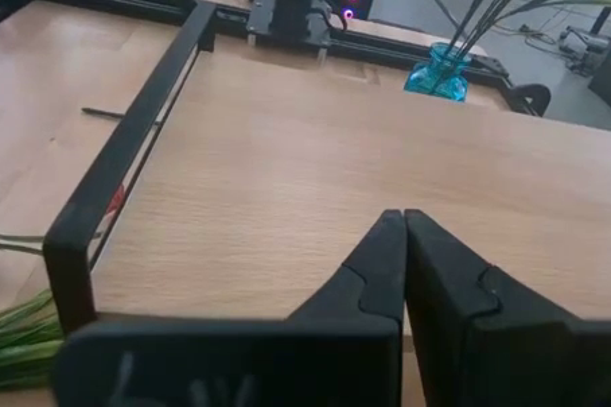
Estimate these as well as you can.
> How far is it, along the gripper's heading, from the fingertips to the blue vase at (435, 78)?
Roughly 379 millimetres
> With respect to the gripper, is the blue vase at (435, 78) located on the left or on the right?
Right
